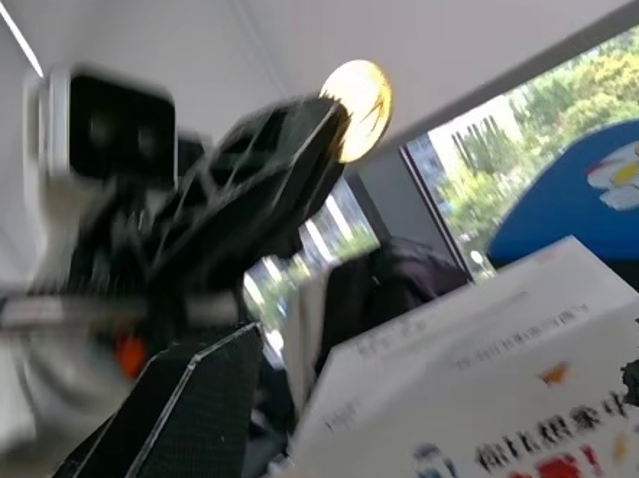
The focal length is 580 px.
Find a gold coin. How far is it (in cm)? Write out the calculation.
Pixel: (360, 85)
Edges: (347, 62), (372, 148)
Apparent size = sqrt((372 - 347)^2 + (148 - 62)^2) = 90 px
Actual size ≈ 2.2 cm
Depth = focal length * actual size / apparent size = 580 * 2.2 / 90 = 14.2 cm
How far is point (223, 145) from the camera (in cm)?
14.5
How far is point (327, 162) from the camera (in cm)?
13.4
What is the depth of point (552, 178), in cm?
51.9
